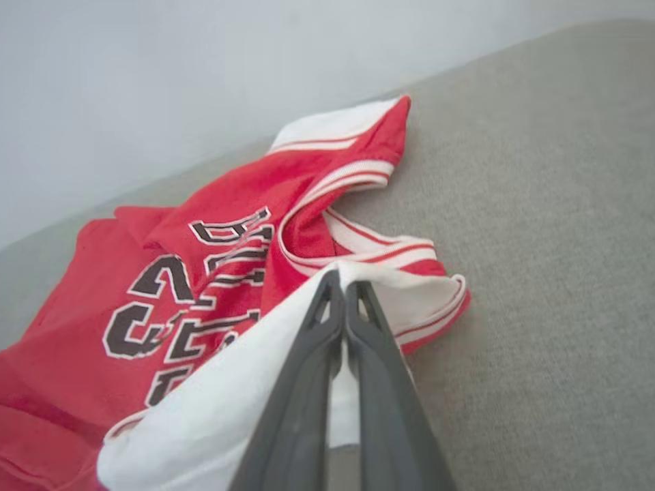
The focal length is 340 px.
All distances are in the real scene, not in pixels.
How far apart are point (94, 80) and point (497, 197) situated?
603mm

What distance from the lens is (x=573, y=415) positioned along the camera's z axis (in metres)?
0.13

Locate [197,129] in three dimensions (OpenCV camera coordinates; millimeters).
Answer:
(-216, -193, 598)

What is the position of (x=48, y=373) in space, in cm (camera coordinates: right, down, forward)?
(-20.9, 9.6, 25.6)

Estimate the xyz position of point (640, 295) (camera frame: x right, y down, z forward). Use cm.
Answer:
(15.5, 2.4, 14.9)

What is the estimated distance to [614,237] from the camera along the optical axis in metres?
0.17

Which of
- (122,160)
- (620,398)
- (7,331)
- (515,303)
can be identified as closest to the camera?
(620,398)

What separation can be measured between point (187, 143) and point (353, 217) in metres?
0.47

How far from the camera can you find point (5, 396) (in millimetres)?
253

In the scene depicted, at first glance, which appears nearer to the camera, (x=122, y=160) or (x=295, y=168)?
(x=295, y=168)

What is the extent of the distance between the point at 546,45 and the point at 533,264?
0.28m

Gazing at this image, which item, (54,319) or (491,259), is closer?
(491,259)

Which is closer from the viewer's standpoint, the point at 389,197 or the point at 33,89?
the point at 389,197

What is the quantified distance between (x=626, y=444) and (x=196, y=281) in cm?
26.5

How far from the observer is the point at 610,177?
0.642 ft

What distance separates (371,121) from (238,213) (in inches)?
5.21

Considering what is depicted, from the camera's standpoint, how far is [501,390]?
5.88 inches

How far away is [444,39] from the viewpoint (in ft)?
1.62

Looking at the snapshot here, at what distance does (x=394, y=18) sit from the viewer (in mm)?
478

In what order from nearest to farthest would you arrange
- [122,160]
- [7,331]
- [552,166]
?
[552,166], [7,331], [122,160]

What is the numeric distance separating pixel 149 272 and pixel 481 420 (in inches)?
10.69

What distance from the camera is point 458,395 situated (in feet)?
0.51

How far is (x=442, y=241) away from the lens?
211mm
